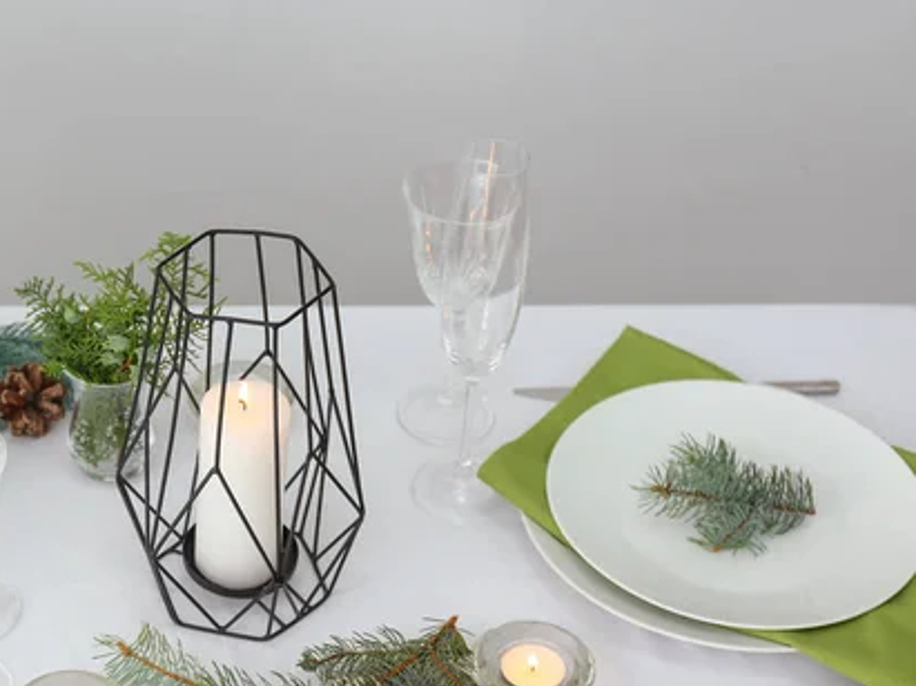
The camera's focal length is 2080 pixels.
Of the pair the black geometric lantern at (244, 435) and the silver knife at (772, 384), the one farther out is the silver knife.
The vector from the silver knife at (772, 384) to the black geometric lantern at (244, 435) has a length of 0.44 m.
The vector from the white dinner plate at (636, 604) to the point at (827, 344) has a length of 0.36 m.
The z-distance from the camera to the white dinner plate at (636, 604) is 1.24 m.
